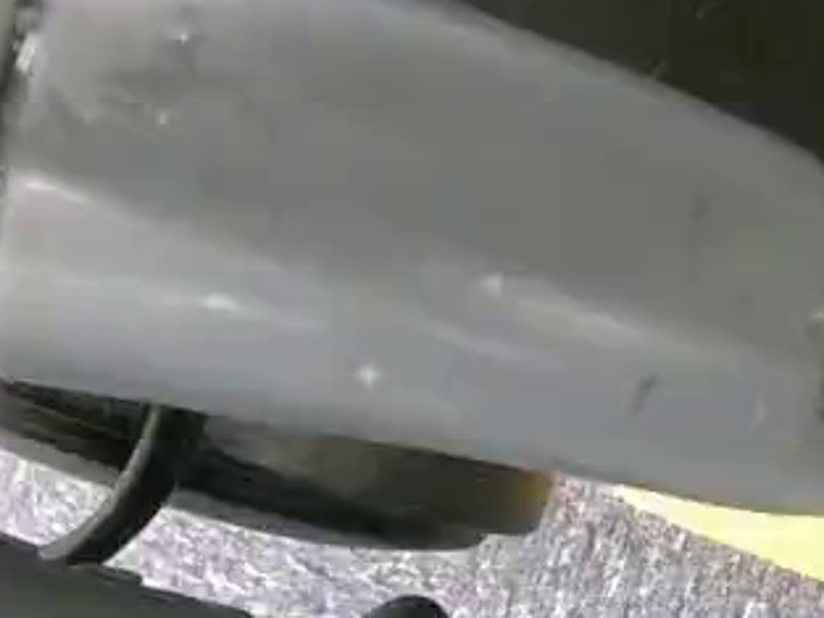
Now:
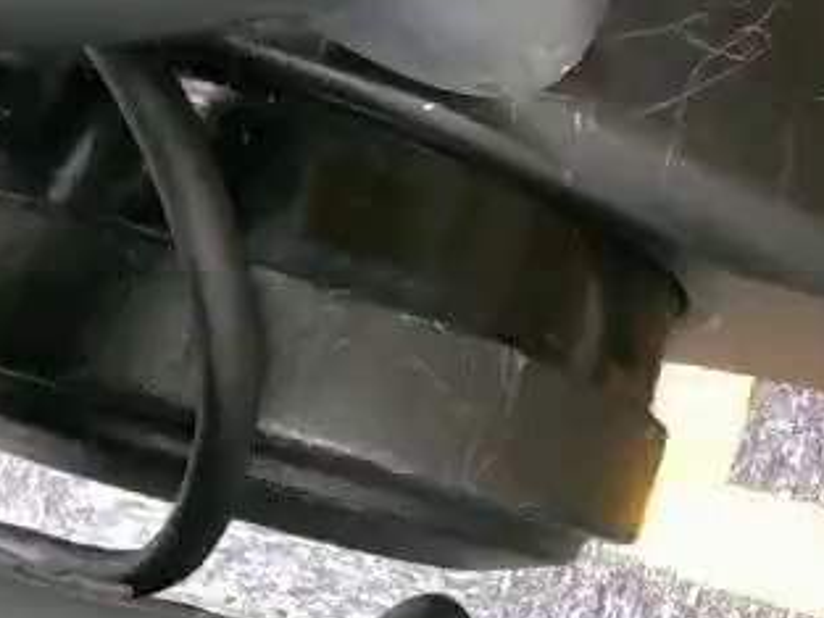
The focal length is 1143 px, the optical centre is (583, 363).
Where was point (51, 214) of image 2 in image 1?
moved
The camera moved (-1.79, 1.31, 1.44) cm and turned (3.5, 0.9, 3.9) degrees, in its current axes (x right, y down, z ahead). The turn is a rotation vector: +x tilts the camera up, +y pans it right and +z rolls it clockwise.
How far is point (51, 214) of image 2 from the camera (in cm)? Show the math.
Match in image 1: it moved, so can't triangulate
Depth ~ 11.7 cm
